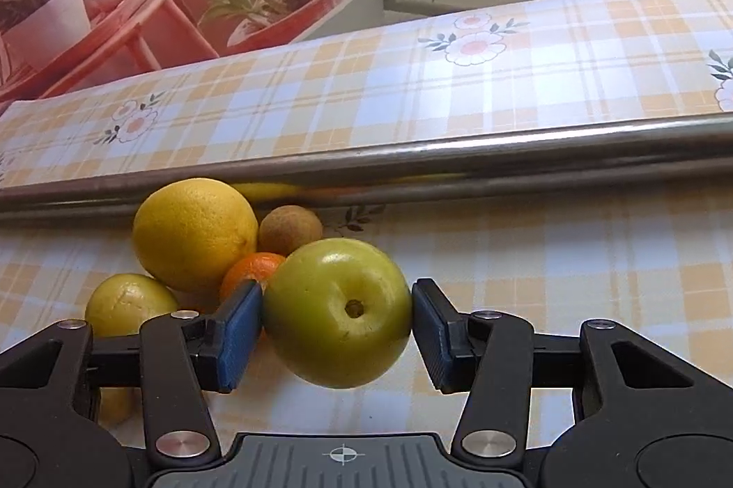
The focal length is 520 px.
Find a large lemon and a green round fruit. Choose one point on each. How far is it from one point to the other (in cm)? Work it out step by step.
Large lemon: at (192, 228), depth: about 21.8 cm
Green round fruit: at (339, 300), depth: about 12.7 cm
Offset in the image plane: about 6.4 cm
Depth offset = 21.8 - 12.7 = 9.1 cm
Total distance = sqrt(offset in the image plane^2 + depth offset^2) = sqrt(6.4^2 + 9.1^2) = 11.1 cm
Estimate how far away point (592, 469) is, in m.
0.049
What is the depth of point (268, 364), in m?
0.211
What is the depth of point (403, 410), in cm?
17.6
